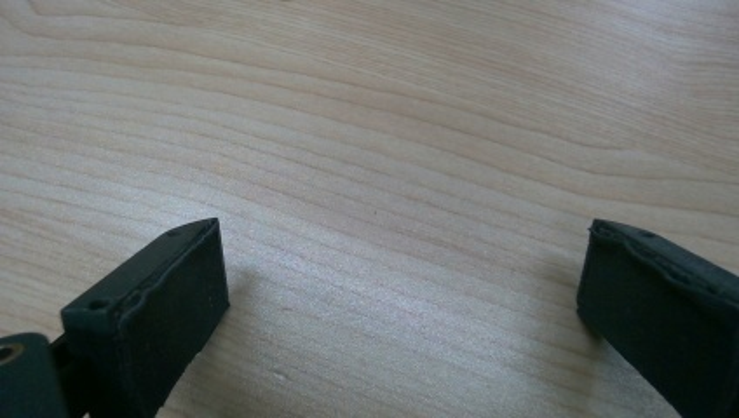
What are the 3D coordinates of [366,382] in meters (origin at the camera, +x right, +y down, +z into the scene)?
(0.000, 0.044, 0.096)

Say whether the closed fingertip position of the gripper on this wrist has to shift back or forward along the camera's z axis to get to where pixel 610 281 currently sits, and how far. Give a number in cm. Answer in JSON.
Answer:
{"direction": "back", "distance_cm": 3.4}

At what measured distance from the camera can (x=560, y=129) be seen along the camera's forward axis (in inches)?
5.06

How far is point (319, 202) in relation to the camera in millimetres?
117

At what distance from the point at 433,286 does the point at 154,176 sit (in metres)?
0.094

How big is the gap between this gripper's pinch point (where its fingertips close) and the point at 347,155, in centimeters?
3.3

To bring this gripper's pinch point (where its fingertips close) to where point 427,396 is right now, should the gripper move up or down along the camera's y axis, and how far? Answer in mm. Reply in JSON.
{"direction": "down", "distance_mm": 39}

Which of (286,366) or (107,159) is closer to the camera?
(286,366)

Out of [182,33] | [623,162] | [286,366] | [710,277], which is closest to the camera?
[710,277]

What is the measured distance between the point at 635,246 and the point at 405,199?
0.061 meters

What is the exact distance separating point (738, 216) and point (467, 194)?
0.272 ft

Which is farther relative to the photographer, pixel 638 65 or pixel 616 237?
pixel 638 65

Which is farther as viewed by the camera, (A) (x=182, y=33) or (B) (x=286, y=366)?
(A) (x=182, y=33)

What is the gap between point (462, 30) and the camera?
0.147 meters

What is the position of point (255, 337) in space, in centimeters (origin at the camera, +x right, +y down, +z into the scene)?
(-3.0, 3.4, 10.1)

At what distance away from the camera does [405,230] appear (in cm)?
11.3

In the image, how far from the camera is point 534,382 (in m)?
0.096

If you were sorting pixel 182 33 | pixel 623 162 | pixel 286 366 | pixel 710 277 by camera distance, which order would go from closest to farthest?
pixel 710 277, pixel 286 366, pixel 623 162, pixel 182 33

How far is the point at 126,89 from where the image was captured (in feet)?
0.445

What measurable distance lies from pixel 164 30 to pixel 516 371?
0.561 feet

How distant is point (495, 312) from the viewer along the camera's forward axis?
0.103 metres

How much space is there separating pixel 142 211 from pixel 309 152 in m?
0.055

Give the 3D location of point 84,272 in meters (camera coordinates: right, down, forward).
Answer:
(-0.081, 0.018, 0.108)

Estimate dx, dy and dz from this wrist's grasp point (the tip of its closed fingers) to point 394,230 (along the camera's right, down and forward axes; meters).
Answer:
(-0.001, -0.002, 0.001)

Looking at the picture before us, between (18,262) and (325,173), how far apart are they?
0.093m

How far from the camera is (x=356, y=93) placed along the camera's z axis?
5.30 inches

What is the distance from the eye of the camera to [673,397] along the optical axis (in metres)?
0.067
